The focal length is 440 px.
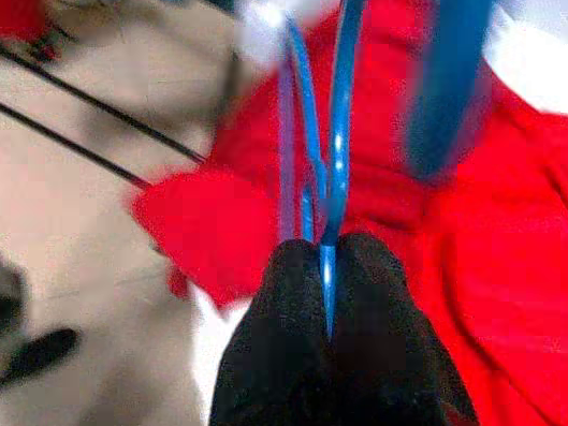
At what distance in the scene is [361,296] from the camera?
73mm

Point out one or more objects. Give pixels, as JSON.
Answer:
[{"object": "blue wire", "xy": [341, 109]}]

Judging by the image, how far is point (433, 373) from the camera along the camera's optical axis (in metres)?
0.061

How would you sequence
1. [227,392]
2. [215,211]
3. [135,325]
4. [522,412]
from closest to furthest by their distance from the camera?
[227,392], [522,412], [215,211], [135,325]

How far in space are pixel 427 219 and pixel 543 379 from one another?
0.245ft

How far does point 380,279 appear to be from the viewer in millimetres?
75

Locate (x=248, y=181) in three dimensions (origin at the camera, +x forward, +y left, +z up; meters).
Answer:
(0.211, 0.017, 0.015)

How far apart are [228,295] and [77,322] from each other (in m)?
0.771

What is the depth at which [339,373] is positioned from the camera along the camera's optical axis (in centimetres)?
6.6

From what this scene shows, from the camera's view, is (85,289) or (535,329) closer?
(535,329)

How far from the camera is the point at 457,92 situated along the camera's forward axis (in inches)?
2.70

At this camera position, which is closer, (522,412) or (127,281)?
(522,412)

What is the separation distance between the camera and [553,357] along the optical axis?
0.142 metres

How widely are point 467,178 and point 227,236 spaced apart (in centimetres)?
11.0

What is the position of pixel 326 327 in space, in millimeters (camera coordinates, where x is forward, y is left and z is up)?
(75, -7, -20)

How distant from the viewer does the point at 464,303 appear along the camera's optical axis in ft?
0.521

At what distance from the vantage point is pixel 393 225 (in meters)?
0.192

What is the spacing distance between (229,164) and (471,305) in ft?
0.437
